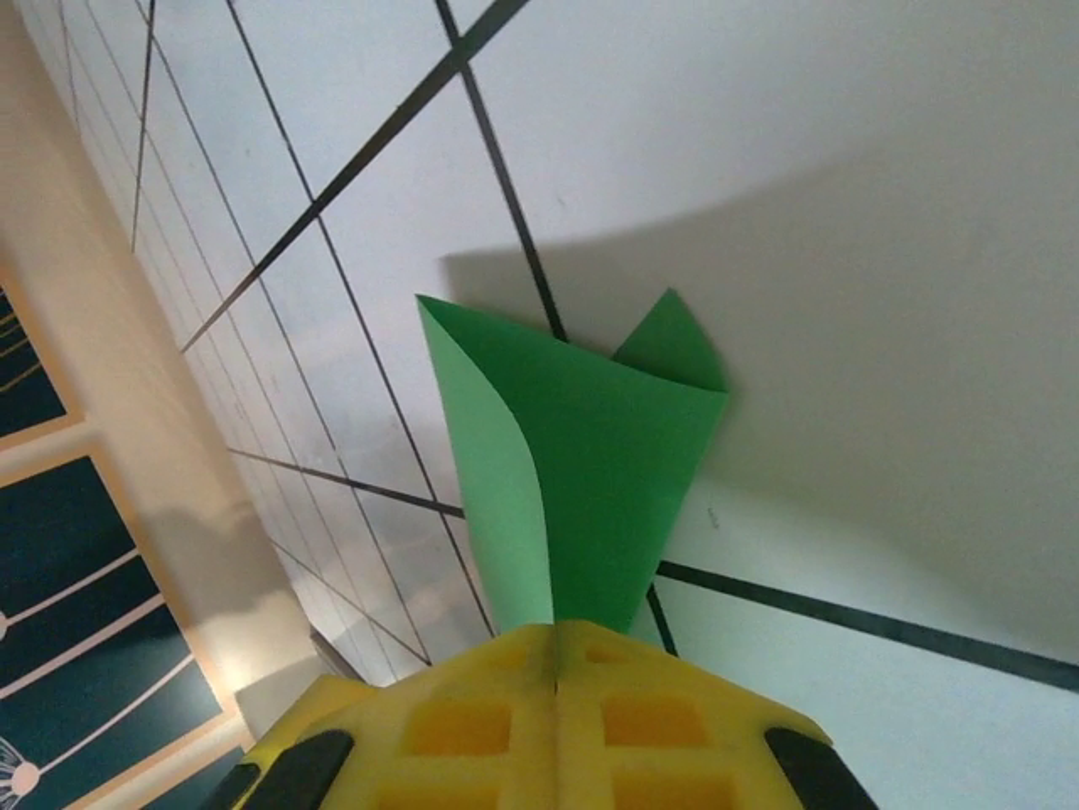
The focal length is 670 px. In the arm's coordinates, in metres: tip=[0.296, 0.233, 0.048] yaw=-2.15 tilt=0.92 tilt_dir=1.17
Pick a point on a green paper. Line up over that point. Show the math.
Green paper: pixel (579, 446)
Spot straight below the gripper: (725, 540)
Error right in the image ≈ -0.016 m
Error up in the image ≈ 0.018 m
Image right, in the arm's axes = (cos(yaw), sin(yaw)) = (cos(-2.15), sin(-2.15)) = (-0.547, -0.837)
Image up, in the arm's axes = (-sin(yaw), cos(yaw)) = (0.837, -0.547)
Move = error right × image right + error up × image up = -0.016 × (-0.547, -0.837) + 0.018 × (0.837, -0.547) = (0.024, 0.004) m
New position = tip + move = (0.296, 0.233) + (0.024, 0.004) = (0.320, 0.237) m
Length of the move = √(0.024² + 0.004²) = 0.024 m
Lined up before moving (within 0.02 m)? 0.024 ≥ 0.02, so no
